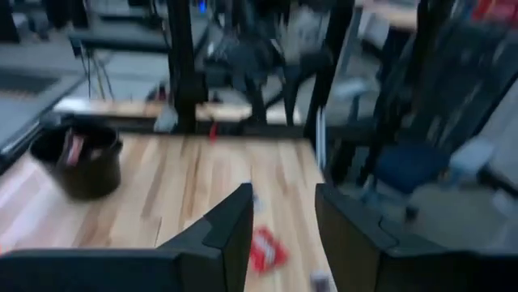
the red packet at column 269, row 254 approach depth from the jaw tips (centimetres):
28.8
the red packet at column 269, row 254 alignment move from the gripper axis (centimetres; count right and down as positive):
0.3, 29.0
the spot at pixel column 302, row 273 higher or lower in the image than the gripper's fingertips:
lower
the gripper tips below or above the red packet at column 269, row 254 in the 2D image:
above
